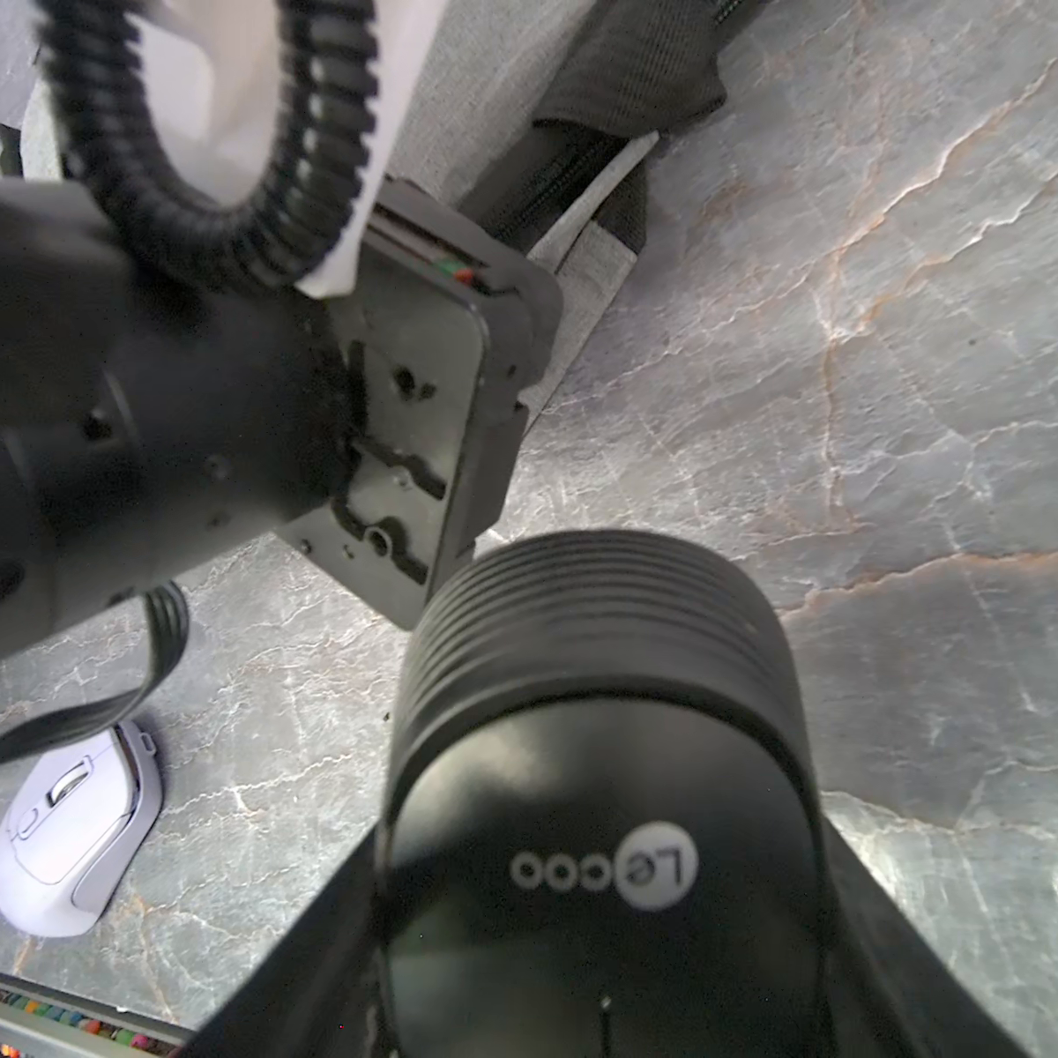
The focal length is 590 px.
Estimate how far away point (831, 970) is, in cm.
7.8
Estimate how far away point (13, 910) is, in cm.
25.5
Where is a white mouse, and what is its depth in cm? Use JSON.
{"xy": [88, 802], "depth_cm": 25.4}
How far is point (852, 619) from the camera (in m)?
0.15
